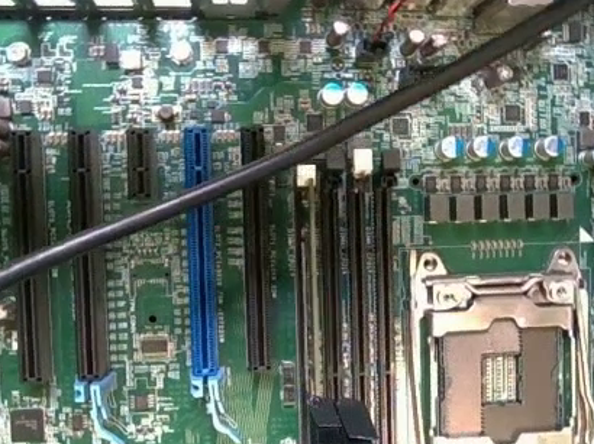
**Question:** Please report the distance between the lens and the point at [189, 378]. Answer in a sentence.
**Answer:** Measured from the camera, the point at [189, 378] is 0.214 metres away.

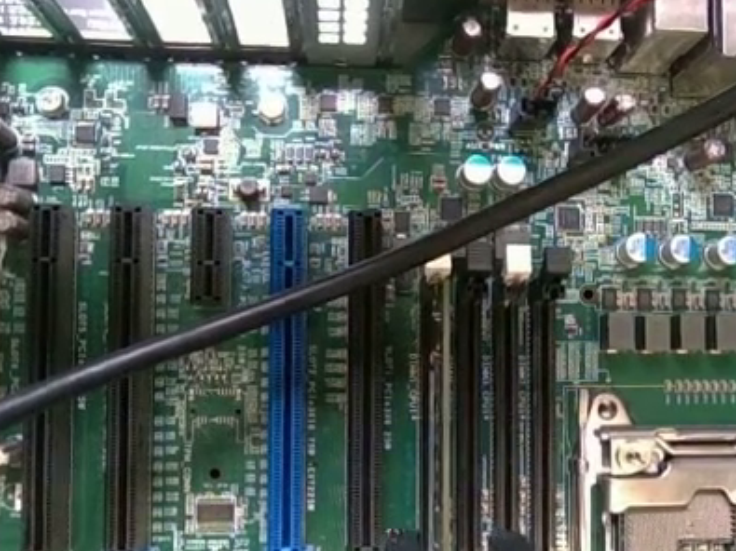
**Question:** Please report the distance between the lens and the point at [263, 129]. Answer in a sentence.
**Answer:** Measured from the camera, the point at [263, 129] is 0.207 metres away.

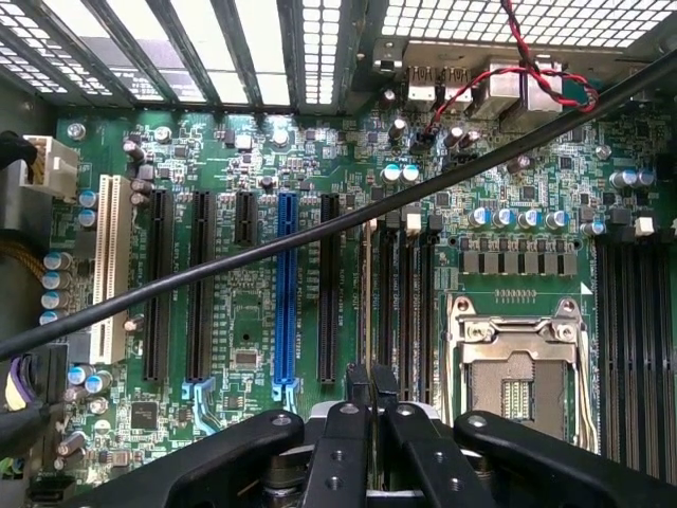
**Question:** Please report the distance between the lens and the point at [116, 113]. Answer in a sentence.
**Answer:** Measured from the camera, the point at [116, 113] is 0.207 metres away.

